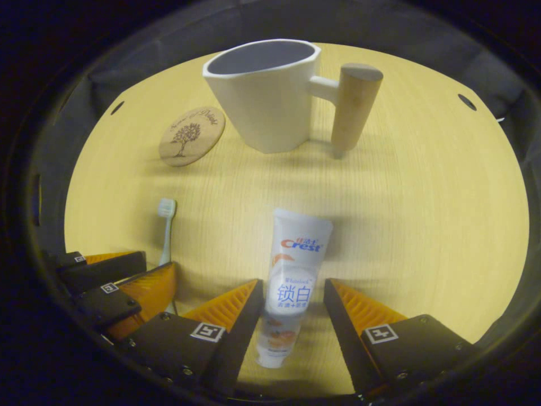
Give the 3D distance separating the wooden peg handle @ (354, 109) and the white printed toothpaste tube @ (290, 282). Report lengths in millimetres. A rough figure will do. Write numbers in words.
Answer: one hundred twenty-five millimetres
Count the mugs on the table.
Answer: There is one mug on the table.
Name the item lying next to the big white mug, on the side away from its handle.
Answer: A round coaster with a tree printed on it lies next to the mug.
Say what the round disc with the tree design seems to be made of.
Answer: It seems to be made of wood.
